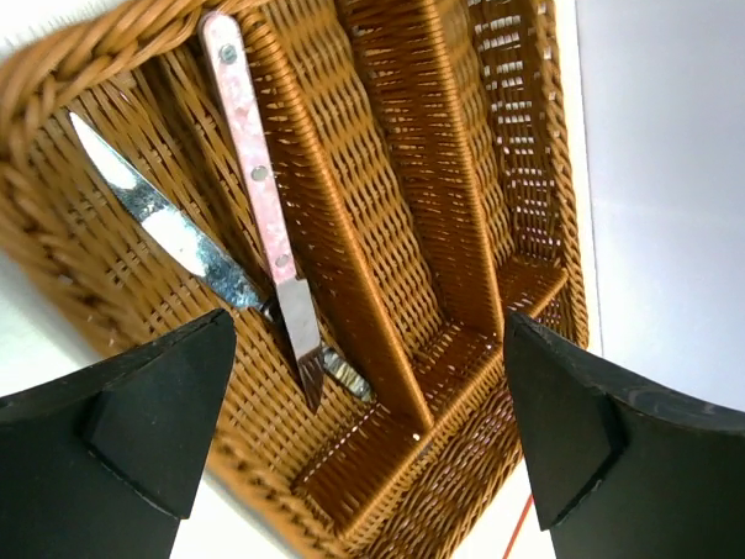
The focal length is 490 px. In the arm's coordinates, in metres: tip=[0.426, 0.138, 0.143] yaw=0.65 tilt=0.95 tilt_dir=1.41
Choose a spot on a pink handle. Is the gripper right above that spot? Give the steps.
Pink handle: pixel (222, 40)
Where the gripper would land: (199, 254)
Gap right in the image ~ -0.009 m (measured in the arm's xy plane; from this camera angle, the point appears right of the landing spot)
Gap up in the image ~ 0.085 m
Image right, in the arm's axes = (cos(yaw), sin(yaw)) = (cos(0.65), sin(0.65)) = (0.796, 0.605)
Image up, in the arm's axes = (-sin(yaw), cos(yaw)) = (-0.605, 0.796)
Move = gap right * image right + gap up * image up = -0.009 * (0.796, 0.605) + 0.085 * (-0.605, 0.796) = (-0.059, 0.062) m
Goal = tip + move = (0.426, 0.138) + (-0.059, 0.062) = (0.367, 0.200) m
Length of the move = sqrt((-0.059)**2 + 0.062**2) = 0.086 m
Lined up (within 0.02 m)? 0.086 >= 0.02, so no
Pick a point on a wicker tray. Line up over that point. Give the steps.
Wicker tray: pixel (408, 80)
Where the gripper would land: (199, 254)
Gap right in the image ~ 0.105 m
Gap up in the image ~ 0.081 m
Image right, in the arm's axes = (cos(yaw), sin(yaw)) = (cos(0.65), sin(0.65)) = (0.796, 0.605)
Image up, in the arm's axes = (-sin(yaw), cos(yaw)) = (-0.605, 0.796)
Move = gap right * image right + gap up * image up = 0.105 * (0.796, 0.605) + 0.081 * (-0.605, 0.796) = (0.035, 0.128) m
Goal = tip + move = (0.426, 0.138) + (0.035, 0.128) = (0.461, 0.266) m
Length of the move = sqrt(0.035**2 + 0.128**2) = 0.133 m
Lined up before moving (within 0.02 m)? 0.133 >= 0.02, so no
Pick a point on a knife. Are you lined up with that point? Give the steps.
Knife: pixel (159, 216)
Where the gripper would land: (199, 254)
Gap right in the image ~ -0.016 m
Gap up in the image ~ 0.020 m
Image right, in the arm's axes = (cos(yaw), sin(yaw)) = (cos(0.65), sin(0.65)) = (0.796, 0.605)
Image up, in the arm's axes = (-sin(yaw), cos(yaw)) = (-0.605, 0.796)
Move = gap right * image right + gap up * image up = -0.016 * (0.796, 0.605) + 0.020 * (-0.605, 0.796) = (-0.025, 0.006) m
Goal = tip + move = (0.426, 0.138) + (-0.025, 0.006) = (0.401, 0.144) m
Length of the move = sqrt((-0.025)**2 + 0.006**2) = 0.026 m
Lined up (within 0.02 m)? 0.026 >= 0.02, so no
